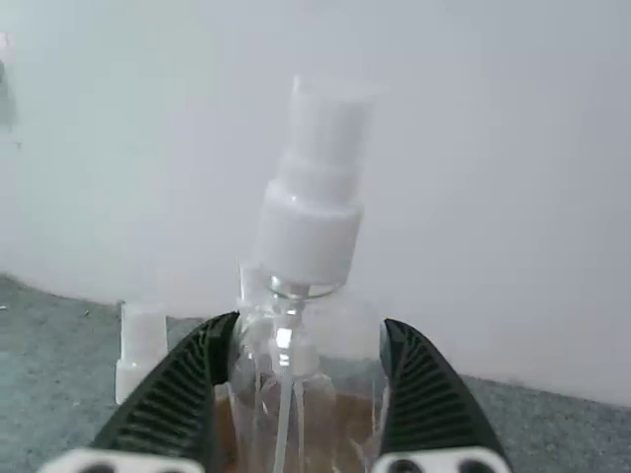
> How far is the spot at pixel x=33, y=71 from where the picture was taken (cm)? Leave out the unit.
50.0
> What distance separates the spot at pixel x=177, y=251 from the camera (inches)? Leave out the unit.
19.3
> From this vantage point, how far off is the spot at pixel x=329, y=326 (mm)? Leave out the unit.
113
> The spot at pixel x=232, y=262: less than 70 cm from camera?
Yes
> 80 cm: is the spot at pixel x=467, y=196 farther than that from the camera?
No
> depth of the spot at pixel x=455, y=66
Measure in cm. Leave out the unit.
34.3
